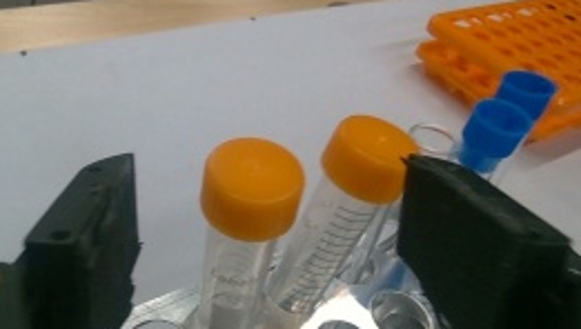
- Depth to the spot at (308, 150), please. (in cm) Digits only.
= 32.1
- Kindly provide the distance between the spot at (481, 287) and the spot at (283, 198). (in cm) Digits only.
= 3.7
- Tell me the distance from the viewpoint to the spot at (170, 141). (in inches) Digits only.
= 11.5
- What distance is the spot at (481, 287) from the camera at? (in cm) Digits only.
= 8.1
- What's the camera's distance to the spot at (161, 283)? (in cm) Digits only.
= 21.8
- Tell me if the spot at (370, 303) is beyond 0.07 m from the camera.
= Yes.
